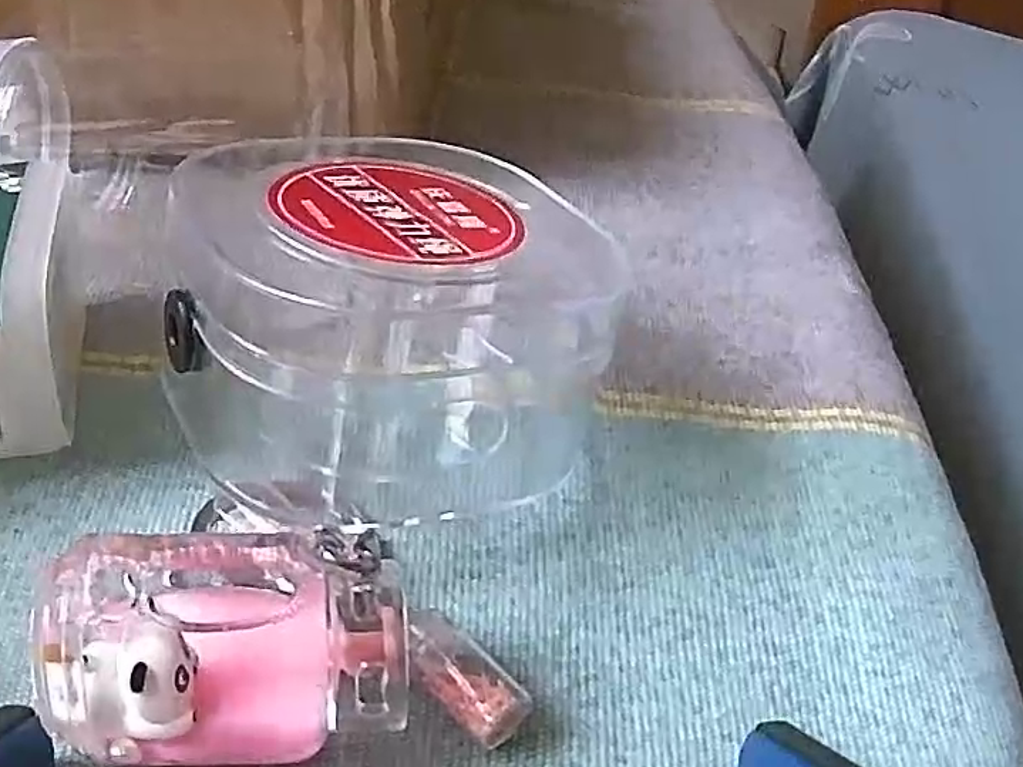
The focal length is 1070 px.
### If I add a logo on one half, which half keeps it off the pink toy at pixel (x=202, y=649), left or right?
Right.

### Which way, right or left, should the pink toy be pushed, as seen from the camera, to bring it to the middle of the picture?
Right.

